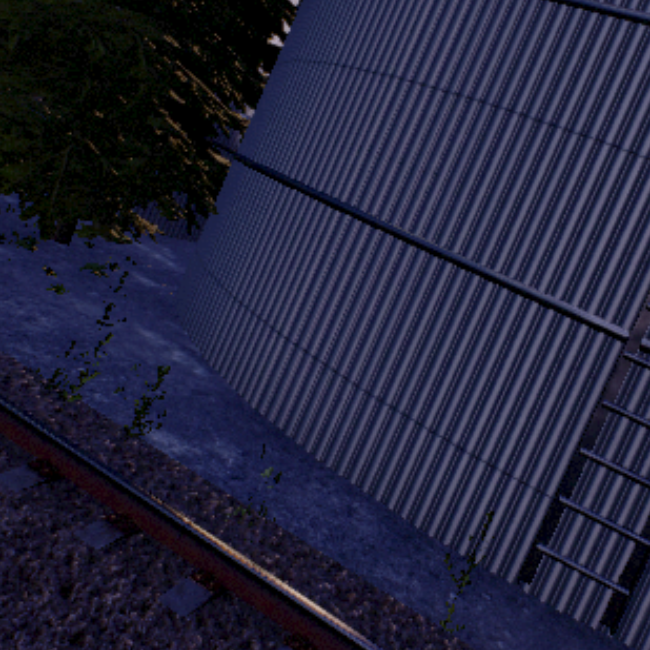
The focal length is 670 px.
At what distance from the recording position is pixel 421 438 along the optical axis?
7.40 metres

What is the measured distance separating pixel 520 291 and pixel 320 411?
112 inches

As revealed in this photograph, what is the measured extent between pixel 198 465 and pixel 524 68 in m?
5.34

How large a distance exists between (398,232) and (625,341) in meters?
2.91

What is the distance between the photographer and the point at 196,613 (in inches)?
182

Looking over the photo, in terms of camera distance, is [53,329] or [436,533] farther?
[53,329]

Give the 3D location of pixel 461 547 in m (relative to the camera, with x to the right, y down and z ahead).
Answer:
(1.48, 2.32, 7.12)

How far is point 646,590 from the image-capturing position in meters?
6.38

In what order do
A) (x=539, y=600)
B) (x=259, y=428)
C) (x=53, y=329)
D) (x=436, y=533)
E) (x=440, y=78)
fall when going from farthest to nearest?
(x=53, y=329)
(x=259, y=428)
(x=440, y=78)
(x=436, y=533)
(x=539, y=600)

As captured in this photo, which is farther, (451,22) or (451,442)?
(451,22)

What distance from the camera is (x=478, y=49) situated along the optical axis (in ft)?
24.3

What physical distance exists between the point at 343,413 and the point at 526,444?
7.22 ft

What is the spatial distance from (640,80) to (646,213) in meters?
1.39

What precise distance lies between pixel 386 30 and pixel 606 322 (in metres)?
4.84

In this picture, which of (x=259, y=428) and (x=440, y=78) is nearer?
(x=440, y=78)

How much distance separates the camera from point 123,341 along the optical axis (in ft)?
31.4

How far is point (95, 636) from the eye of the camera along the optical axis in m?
4.19

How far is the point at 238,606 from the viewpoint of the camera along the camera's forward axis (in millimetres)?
4810

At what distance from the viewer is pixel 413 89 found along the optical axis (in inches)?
314

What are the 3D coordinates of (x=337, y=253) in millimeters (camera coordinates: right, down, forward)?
(217, -912, 8426)

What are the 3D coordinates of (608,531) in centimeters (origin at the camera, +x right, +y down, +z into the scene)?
(285, 205, 646)

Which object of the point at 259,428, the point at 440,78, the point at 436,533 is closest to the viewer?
the point at 436,533

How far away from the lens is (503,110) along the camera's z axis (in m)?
7.09
